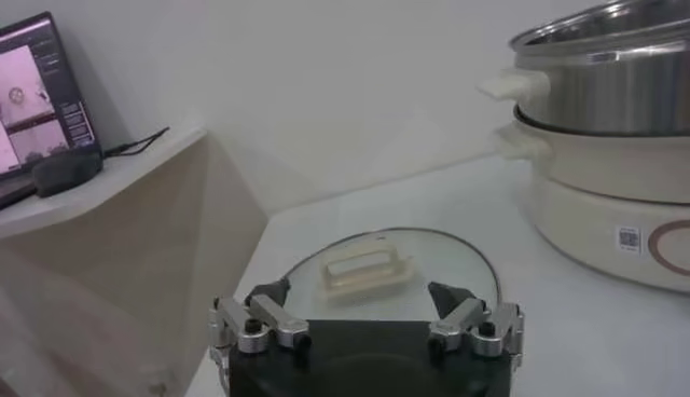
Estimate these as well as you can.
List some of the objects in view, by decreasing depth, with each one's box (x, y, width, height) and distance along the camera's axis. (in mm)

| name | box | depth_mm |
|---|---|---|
| black cable | [104, 126, 66, 33] | 664 |
| black laptop | [0, 13, 101, 196] | 649 |
| glass pot lid | [284, 228, 216, 93] | 388 |
| white electric cooker | [480, 0, 210, 291] | 272 |
| stainless steel steamer pot | [480, 0, 210, 137] | 247 |

